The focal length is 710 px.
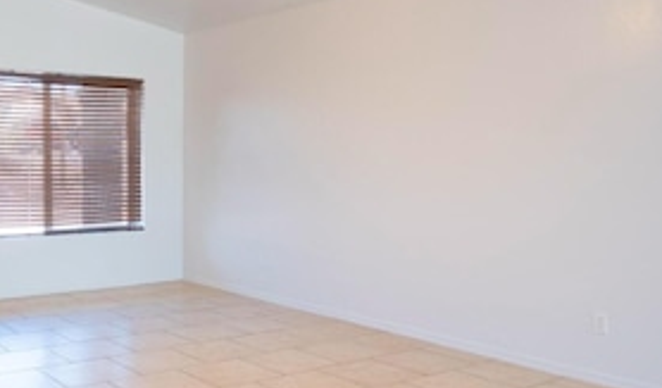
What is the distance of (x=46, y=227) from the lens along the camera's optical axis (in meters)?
5.93

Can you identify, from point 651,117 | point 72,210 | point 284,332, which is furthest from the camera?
point 72,210

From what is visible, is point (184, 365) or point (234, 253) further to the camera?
point (234, 253)

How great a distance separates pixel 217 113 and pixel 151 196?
41.1 inches

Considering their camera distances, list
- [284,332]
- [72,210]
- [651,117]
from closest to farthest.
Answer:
[651,117] < [284,332] < [72,210]

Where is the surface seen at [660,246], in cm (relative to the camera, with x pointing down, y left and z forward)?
(27, -161, 412)

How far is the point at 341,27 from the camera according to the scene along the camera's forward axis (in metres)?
5.49

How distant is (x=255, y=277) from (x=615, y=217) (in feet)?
9.91

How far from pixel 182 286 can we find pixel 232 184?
1.14 meters

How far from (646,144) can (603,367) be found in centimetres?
124

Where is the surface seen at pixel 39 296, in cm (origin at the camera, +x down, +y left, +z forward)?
(91, 256, 586)

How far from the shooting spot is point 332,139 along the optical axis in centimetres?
560

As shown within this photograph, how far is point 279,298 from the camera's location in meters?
6.08

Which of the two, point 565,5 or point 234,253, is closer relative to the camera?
point 565,5

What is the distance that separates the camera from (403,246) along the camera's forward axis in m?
5.20

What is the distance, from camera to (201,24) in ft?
21.4

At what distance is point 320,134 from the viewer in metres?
5.68

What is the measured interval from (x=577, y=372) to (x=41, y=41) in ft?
15.2

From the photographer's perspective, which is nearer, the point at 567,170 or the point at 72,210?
the point at 567,170

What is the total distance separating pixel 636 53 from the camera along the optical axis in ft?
13.6

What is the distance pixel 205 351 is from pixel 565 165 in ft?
7.83

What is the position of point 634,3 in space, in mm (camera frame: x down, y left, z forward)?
(-984, -1496, 4125)

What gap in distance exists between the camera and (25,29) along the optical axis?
5.62 m
